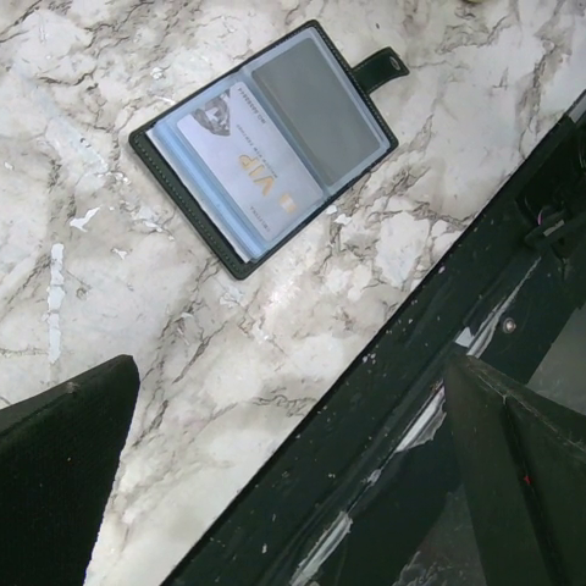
**Length of the whitish credit card at (230, 131)?**
0.086 m

**How wide is the card holder at (270, 141), for grasping purposes?**
0.100 m

**Camera-to-whitish credit card at (230, 131) range?**
0.312 m

